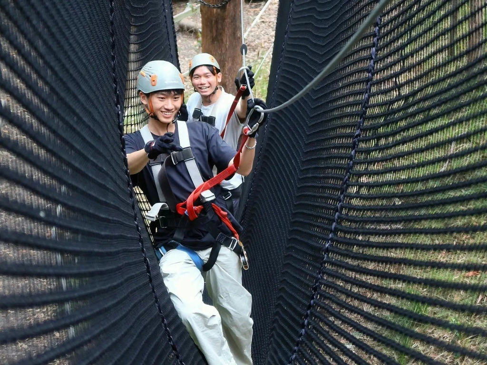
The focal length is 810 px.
The black glove seen at 256,115: how wide?
Answer: 10 cm
The man wearing white helmet seen at 218,113: how wide?
Answer: 36 cm
The climbing harness seen at 182,217: how wide?
Answer: 46 cm
